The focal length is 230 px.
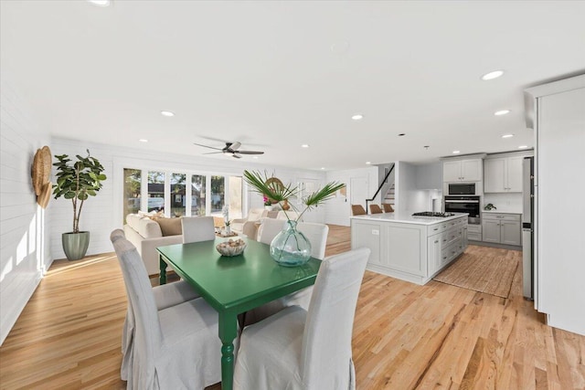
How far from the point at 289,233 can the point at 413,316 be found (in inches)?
67.7

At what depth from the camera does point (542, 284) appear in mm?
2189

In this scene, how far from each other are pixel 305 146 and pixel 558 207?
3755 mm

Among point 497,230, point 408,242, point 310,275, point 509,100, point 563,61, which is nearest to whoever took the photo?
point 310,275

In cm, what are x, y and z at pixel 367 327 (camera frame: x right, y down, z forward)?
(71, 124, 217)

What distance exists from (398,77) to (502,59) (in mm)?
744

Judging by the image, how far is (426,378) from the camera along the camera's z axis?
1.57 m

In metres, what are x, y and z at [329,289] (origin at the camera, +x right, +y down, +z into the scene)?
(0.16, 0.42, 1.02)

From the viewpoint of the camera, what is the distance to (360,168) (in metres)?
8.73

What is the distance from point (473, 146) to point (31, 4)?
21.0 ft

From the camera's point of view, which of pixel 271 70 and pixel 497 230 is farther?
pixel 497 230

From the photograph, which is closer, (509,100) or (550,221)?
(550,221)

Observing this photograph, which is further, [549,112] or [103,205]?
[103,205]

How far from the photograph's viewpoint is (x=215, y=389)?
1.49 meters

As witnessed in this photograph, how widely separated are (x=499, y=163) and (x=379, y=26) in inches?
245

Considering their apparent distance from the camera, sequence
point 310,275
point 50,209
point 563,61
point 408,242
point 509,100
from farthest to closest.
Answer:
point 50,209
point 408,242
point 509,100
point 563,61
point 310,275

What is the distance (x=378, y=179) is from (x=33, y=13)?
27.3 ft

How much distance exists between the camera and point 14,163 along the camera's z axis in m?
2.32

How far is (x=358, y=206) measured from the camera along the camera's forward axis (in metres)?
4.60

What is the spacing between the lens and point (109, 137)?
168 inches

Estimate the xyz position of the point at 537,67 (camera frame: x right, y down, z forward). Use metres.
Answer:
(2.03, -1.06, 1.92)

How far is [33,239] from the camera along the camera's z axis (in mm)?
3012

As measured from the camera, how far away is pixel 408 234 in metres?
3.31
